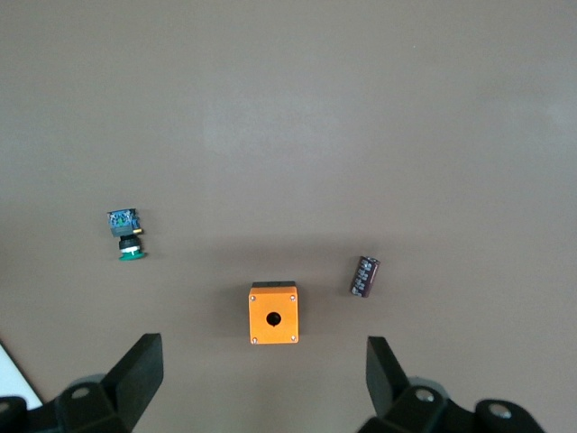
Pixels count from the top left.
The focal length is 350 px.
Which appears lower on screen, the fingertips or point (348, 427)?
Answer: point (348, 427)
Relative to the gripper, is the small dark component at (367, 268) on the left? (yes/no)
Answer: no
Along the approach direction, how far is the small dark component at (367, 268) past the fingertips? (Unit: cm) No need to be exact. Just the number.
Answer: 38
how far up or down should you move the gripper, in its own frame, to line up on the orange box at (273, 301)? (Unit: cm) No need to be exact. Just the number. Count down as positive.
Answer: 10
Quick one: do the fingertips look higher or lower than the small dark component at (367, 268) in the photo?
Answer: lower
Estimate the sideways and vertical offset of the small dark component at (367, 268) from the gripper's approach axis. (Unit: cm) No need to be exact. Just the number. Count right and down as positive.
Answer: 13, 6
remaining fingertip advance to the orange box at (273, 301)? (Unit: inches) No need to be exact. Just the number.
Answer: 13
